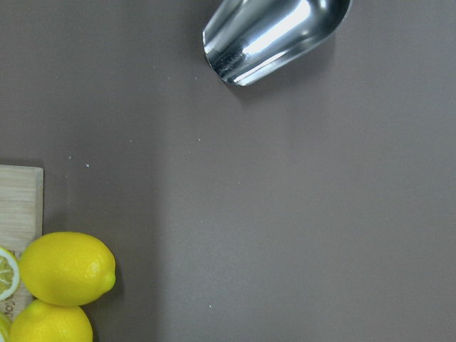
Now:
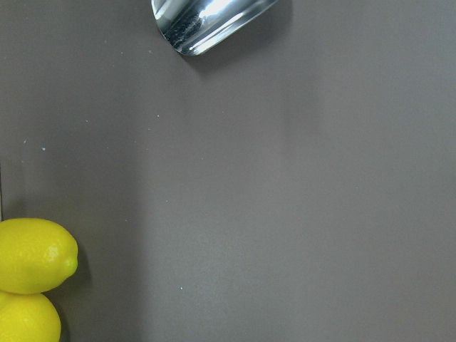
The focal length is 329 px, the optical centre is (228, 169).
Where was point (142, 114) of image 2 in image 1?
[183, 137]
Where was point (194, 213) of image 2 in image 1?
[227, 235]
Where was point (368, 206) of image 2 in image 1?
[396, 238]
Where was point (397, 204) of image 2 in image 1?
[425, 238]
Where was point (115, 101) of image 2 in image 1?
[159, 124]
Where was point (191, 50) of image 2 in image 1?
[235, 81]
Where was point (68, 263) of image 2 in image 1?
[107, 279]
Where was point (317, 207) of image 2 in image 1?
[346, 237]
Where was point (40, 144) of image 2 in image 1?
[85, 160]
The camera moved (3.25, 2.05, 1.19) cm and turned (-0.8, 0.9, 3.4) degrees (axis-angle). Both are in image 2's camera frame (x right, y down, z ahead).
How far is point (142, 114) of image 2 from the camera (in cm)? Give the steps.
In image 1: (183, 137)
Lens distortion: small
With the camera's turn undone = (183, 137) rotated by (0.8, -0.9, -3.4) degrees = (176, 135)
Parallax in x = 176 − 142 = 34 px
Pixels from centre = 176 − 228 = -52 px
Depth = (focal length × move right − pixels from centre × move ahead) / parallax = (329 × 3.25 − (-52) × 1.19) / 34 = (1069.25 − (-61.88)) / 34 = 1131.13 / 34 = 33.3 cm
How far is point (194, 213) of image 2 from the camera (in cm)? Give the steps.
In image 1: (227, 235)
Lens distortion: small
With the camera's turn undone = (227, 235) rotated by (0.8, -0.9, -3.4) degrees = (226, 230)
Parallax in x = 226 − 194 = 32 px
Pixels from centre = 226 − 228 = -2 px
Depth = (focal length × move right − pixels from centre × move ahead) / parallax = (329 × 3.25 − (-2) × 1.19) / 32 = (1069.25 − (-2.38)) / 32 = 1071.63 / 32 = 33.5 cm
